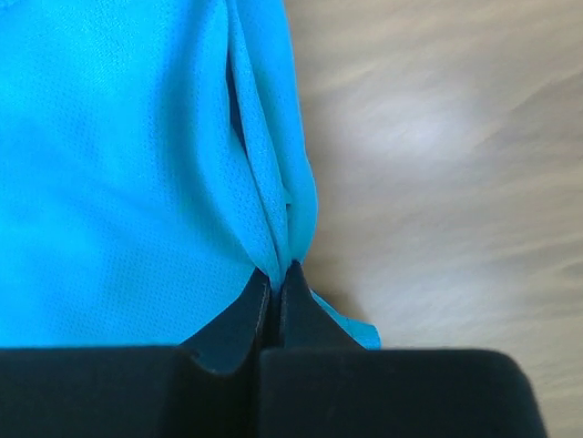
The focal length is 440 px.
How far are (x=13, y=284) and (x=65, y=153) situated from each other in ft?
0.184

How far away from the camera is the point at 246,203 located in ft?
0.456

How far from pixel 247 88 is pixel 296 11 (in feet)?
0.150

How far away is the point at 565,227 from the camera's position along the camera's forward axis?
0.573 feet

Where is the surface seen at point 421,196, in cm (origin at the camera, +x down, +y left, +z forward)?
(-0.9, -5.2, 17.3)

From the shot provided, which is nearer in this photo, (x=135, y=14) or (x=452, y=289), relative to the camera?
(x=135, y=14)

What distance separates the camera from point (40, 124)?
149 millimetres

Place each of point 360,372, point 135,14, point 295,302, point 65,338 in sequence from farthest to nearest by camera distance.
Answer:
point 65,338 → point 135,14 → point 295,302 → point 360,372

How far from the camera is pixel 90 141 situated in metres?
0.149

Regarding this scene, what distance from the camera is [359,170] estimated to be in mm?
172

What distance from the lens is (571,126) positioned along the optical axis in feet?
0.552

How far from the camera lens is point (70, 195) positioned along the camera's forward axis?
15.7cm

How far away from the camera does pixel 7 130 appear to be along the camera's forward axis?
15.1cm

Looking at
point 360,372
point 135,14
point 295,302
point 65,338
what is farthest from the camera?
point 65,338

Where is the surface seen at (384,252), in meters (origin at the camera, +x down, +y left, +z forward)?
(0.013, -0.038, 0.177)

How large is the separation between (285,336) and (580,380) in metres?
0.168

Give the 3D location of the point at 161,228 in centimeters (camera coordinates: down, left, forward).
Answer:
(0.3, 4.6, 15.5)

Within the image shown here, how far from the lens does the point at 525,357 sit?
18.4 cm

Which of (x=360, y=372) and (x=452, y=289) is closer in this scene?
(x=360, y=372)

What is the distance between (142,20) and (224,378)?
0.125 meters

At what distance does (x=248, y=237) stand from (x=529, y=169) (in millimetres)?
116

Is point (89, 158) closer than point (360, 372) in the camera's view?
No

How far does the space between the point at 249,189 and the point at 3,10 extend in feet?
0.393
